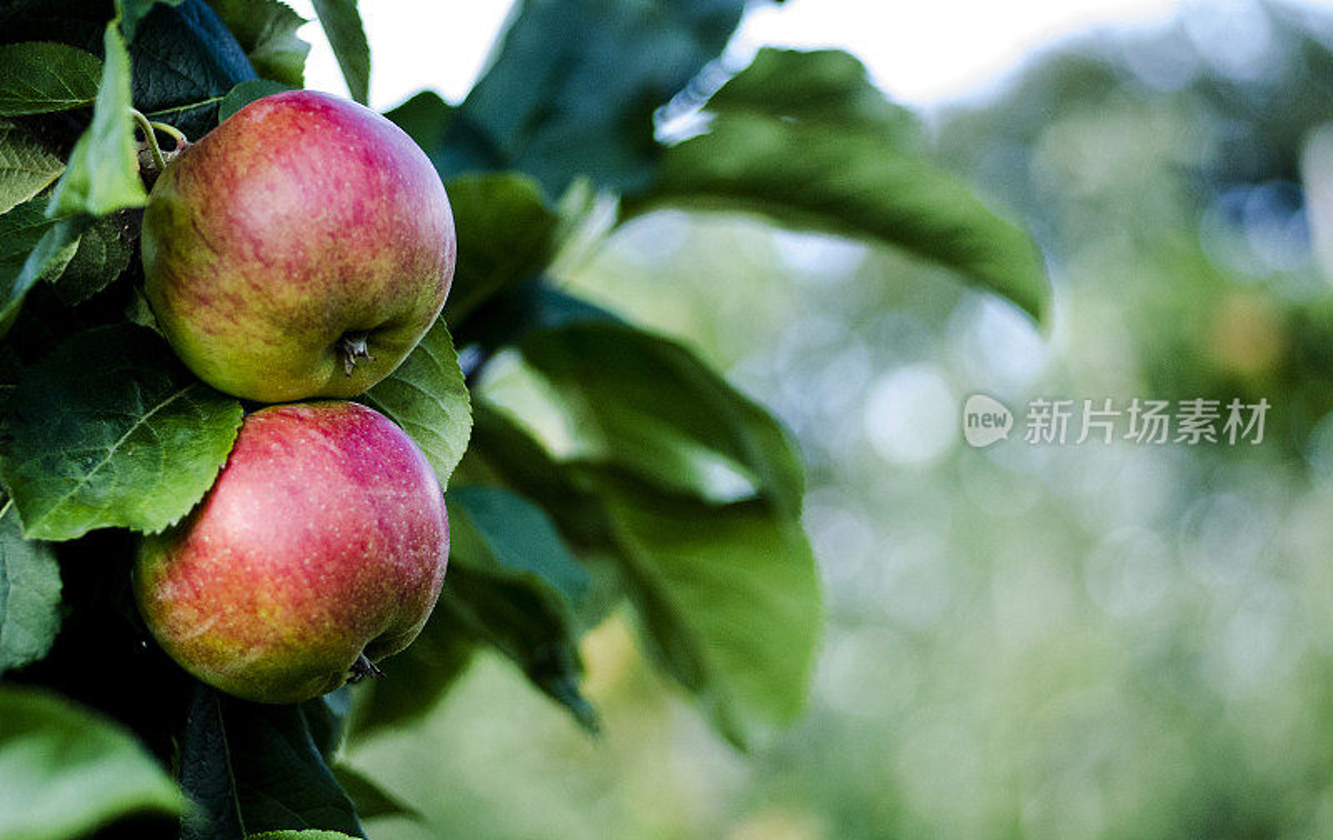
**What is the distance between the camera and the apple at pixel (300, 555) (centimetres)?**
38.6 centimetres

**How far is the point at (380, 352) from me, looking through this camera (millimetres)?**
405 millimetres

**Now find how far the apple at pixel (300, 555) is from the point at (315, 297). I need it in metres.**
0.059 metres

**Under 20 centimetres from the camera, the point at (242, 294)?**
no

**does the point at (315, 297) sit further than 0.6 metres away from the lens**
no

